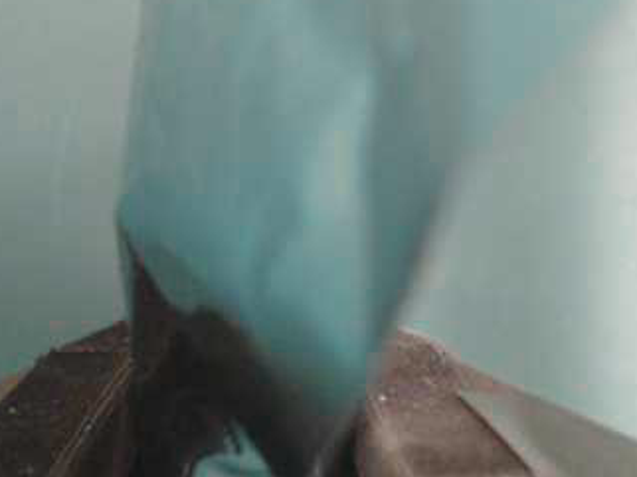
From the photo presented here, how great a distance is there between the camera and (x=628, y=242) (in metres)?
0.189

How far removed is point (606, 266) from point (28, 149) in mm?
85

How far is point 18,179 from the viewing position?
0.565 ft

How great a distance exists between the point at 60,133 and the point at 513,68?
0.072 meters

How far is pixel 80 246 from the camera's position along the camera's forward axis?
6.70 inches

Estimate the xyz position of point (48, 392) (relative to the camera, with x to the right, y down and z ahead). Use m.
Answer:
(-0.022, 0.013, 0.103)

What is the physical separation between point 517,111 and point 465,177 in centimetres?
1.4

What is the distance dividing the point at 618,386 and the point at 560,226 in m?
0.026

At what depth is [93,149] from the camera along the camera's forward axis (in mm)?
176

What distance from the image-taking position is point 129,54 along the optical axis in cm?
18.6

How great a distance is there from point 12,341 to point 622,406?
85 mm

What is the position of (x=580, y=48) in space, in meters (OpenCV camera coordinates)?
(0.041, -0.030, 0.201)

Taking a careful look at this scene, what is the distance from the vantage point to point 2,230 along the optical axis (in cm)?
16.9

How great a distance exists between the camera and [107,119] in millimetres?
179

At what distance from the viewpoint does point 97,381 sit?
108 mm

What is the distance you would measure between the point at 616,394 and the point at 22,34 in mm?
99

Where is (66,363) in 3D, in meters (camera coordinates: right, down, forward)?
(-0.023, 0.011, 0.113)

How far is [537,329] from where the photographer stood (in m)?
0.181
